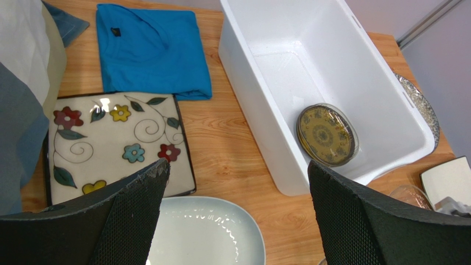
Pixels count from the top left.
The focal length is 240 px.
the floral plate @ (x=110, y=138) offset from gripper (L/R) (centimetres; use signs: + is right): -23
gripper advance to level with the floral plate @ (x=110, y=138) (centimetres): 18
